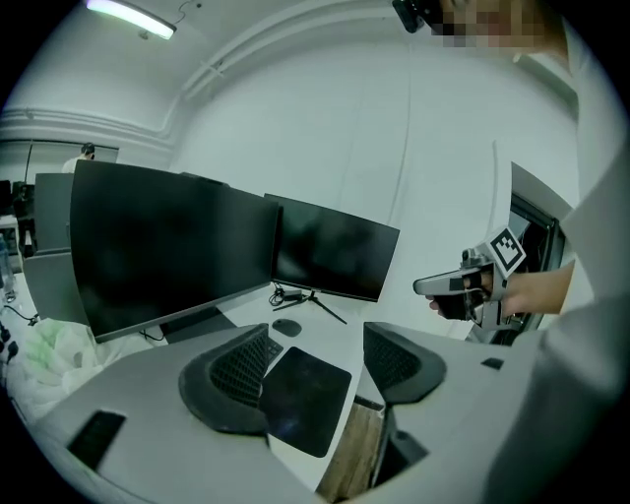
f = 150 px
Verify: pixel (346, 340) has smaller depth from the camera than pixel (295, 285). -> yep
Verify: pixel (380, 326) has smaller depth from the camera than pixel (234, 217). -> yep
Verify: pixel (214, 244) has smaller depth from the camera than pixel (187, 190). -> nope
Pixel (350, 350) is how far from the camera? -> Pixel (350, 350) has a depth from the camera of 469 mm.
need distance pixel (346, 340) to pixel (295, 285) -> The segment joining pixel (346, 340) and pixel (295, 285) has a length of 308 mm.
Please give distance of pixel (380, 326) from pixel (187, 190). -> distance from pixel (380, 326) to pixel (187, 190) is roughly 382 mm
